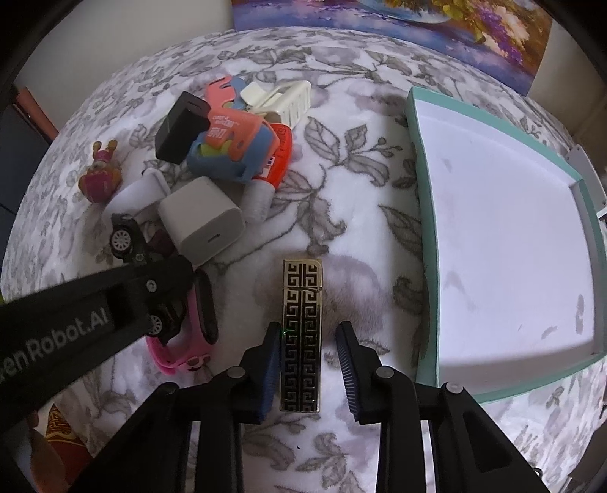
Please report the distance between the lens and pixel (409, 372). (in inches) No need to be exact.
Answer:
Approximately 5in.
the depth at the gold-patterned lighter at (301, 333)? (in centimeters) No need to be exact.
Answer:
Approximately 11cm.
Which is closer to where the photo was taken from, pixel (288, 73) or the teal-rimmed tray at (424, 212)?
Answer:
The teal-rimmed tray at (424, 212).
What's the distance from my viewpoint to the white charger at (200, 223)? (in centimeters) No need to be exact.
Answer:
Approximately 11cm.
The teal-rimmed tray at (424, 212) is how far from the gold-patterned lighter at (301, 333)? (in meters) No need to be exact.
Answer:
Approximately 0.10m.
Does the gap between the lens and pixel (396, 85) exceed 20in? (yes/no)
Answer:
No.
